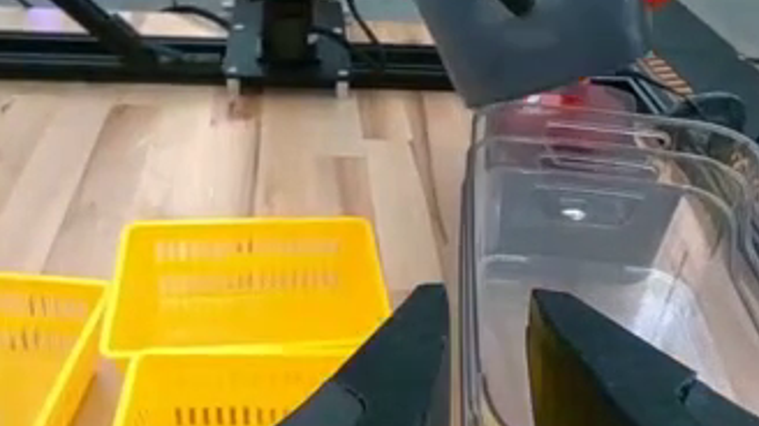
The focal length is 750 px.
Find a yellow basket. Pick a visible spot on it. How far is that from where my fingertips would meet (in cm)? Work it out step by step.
Where the fingertips would meet: pixel (497, 310), depth ≈ 10.9 cm
Yellow basket: pixel (241, 283), depth ≈ 49.2 cm
Forward = object depth − fingertip depth = 49.2 − 10.9 = 38.3 cm
Right of the fingertips ≈ -13.0 cm
Down from the fingertips ≈ 4.8 cm
Total distance = √(forward² + right² + down²) = √(38.3² + (-13.0)² + 4.8²) = 40.7 cm
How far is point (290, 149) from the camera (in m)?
0.657
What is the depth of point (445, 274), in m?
0.538
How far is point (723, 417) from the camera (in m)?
0.066
